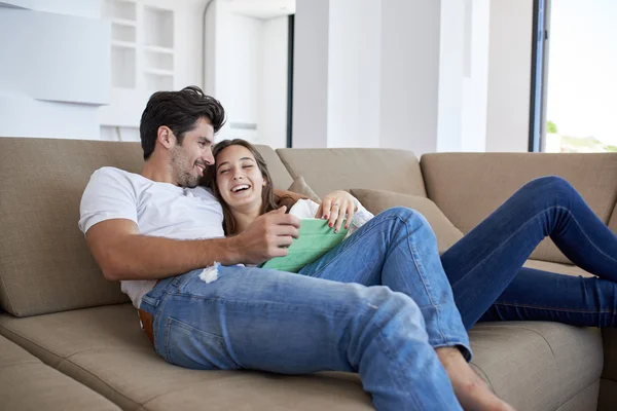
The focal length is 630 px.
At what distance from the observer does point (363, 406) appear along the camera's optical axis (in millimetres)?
1035

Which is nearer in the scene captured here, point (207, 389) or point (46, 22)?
point (207, 389)

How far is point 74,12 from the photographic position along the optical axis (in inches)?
173

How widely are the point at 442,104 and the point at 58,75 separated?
2.65 meters

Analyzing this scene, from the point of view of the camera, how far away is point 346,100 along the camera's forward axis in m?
4.56

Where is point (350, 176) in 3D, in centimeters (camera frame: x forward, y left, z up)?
(254, -17, 12)

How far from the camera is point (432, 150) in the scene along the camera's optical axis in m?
4.18

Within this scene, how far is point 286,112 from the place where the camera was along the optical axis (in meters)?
7.91

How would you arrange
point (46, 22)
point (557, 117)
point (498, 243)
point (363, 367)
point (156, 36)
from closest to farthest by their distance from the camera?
point (363, 367)
point (498, 243)
point (46, 22)
point (557, 117)
point (156, 36)

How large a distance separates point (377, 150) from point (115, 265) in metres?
1.69

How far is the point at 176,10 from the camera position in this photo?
7.18m

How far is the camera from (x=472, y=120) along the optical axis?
4.93 metres

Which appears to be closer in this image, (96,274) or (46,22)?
(96,274)

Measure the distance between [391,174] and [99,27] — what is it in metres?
2.85

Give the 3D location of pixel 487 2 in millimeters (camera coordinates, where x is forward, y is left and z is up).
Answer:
(4930, -1411, 1597)

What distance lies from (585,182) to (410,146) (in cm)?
182

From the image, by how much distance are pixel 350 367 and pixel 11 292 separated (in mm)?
890

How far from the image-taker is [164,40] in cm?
732

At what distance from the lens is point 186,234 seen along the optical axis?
151cm

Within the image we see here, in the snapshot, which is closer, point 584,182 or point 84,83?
point 584,182

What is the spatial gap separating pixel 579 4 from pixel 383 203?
376cm

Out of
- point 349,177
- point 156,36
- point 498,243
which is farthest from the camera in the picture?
point 156,36

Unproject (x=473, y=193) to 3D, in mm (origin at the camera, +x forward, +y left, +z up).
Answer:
(2729, -718, 51)
